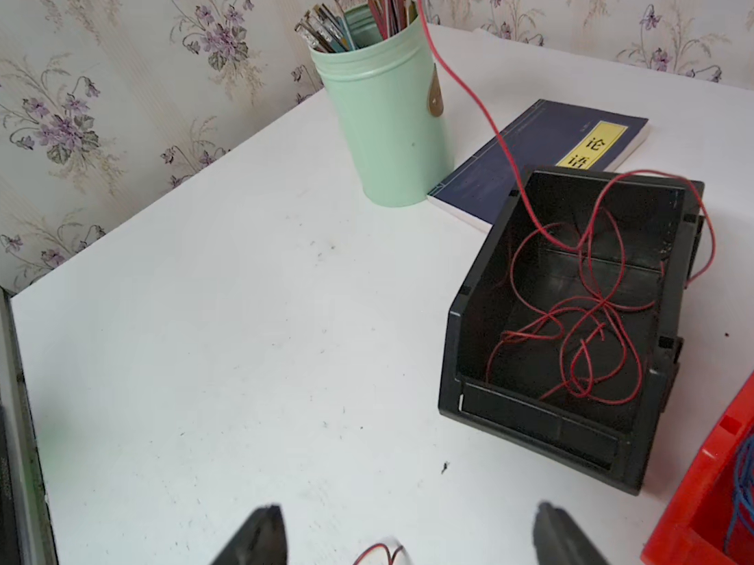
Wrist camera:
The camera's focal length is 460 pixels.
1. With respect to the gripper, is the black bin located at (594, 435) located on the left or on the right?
The black bin located at (594, 435)? right.
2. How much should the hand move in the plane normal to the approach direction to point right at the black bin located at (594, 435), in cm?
Shift 10.5 cm right and 10.2 cm down.
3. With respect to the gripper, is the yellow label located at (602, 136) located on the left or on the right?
The yellow label located at (602, 136)? right.
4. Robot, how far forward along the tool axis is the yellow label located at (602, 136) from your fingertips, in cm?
I'd say 40.0 cm.
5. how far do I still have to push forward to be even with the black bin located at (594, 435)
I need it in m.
0.127 m ahead.
